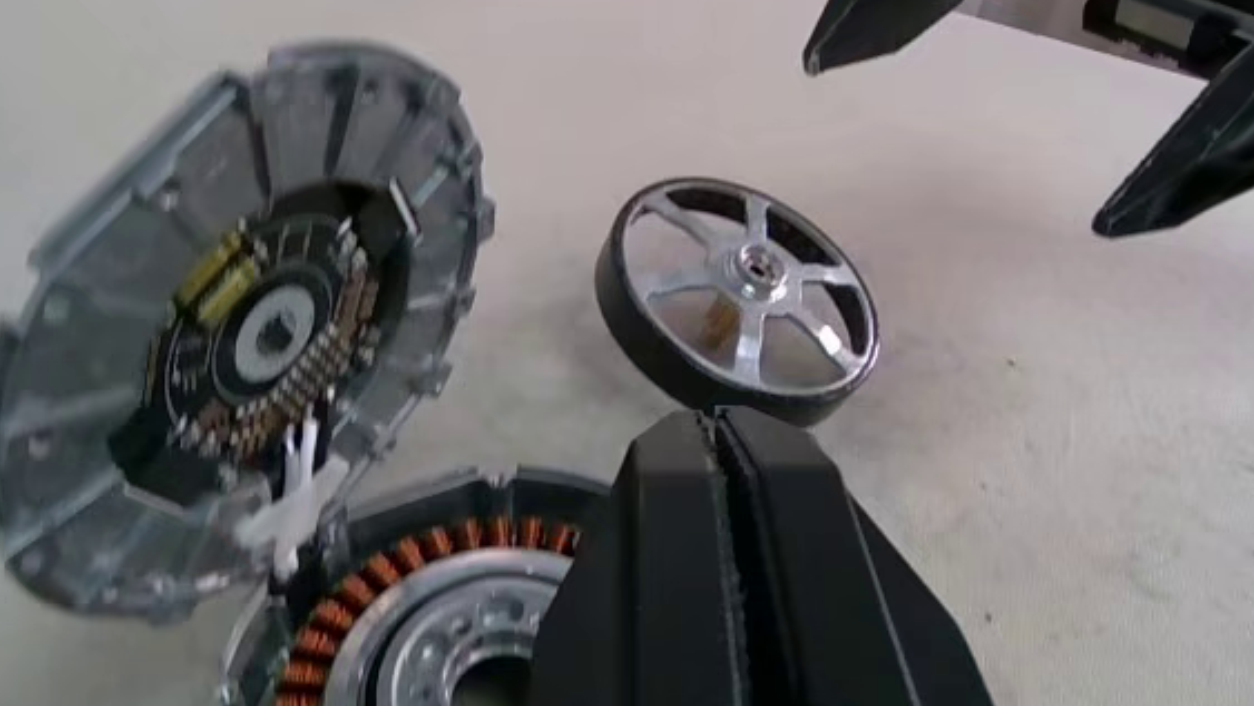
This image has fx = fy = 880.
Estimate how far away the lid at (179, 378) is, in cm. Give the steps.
Actual size ≈ 8.2 cm
Edges: (2, 553), (458, 106)
Apparent size = √((458 − 2)² + (553 − 106)²) = 639 px
Depth = focal length × actual size ÷ apparent size = 880 × 8.2 ÷ 639 = 11.3 cm
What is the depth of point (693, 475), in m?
0.074
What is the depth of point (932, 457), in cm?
24.7
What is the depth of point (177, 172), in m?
0.096
